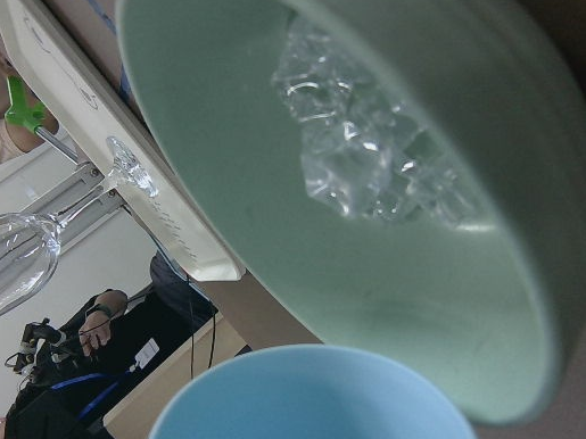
distance camera the spot at 494,200
Options: 4.4 centimeters | 7.9 centimeters
=> 7.9 centimeters
Is it the spot at 393,215 or the spot at 567,125 that's farther from the camera?
Options: the spot at 567,125 | the spot at 393,215
=> the spot at 393,215
Find the distance between the spot at 394,270 and the spot at 494,200.
Options: 5.4 centimeters | 10.4 centimeters | 19.9 centimeters | 2.8 centimeters
=> 10.4 centimeters
Tell me the distance from the viewpoint to the spot at 394,270.
Options: 18.2 centimeters | 57.7 centimeters | 39.2 centimeters | 26.7 centimeters
=> 18.2 centimeters
Looking at this photo, what's the depth of the spot at 295,89?
Options: 149.6 centimeters | 35.7 centimeters | 73.1 centimeters | 17.5 centimeters
=> 17.5 centimeters
Judging from the image, how far is the spot at 161,386 from the spot at 567,125?
Options: 72.8 centimeters | 220.5 centimeters | 41.8 centimeters | 126.7 centimeters
=> 126.7 centimeters
Measure the spot at 393,215 to the spot at 295,89, straight line.
Options: 3.6 centimeters | 5.3 centimeters
=> 5.3 centimeters
